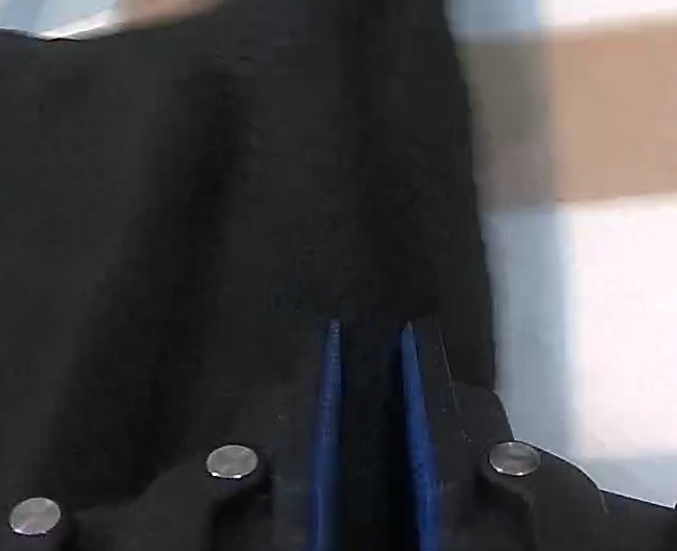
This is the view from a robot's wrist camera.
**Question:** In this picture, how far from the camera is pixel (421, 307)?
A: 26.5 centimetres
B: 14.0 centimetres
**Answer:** B: 14.0 centimetres

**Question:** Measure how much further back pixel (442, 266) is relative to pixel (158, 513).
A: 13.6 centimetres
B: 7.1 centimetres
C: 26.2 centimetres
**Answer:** B: 7.1 centimetres

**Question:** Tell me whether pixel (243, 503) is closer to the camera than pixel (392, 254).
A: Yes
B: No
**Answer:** A: Yes

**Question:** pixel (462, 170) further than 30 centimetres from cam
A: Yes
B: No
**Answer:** B: No

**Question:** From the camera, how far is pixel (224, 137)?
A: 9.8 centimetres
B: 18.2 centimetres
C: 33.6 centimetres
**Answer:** B: 18.2 centimetres

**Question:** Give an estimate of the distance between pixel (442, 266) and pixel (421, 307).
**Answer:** 1.1 centimetres

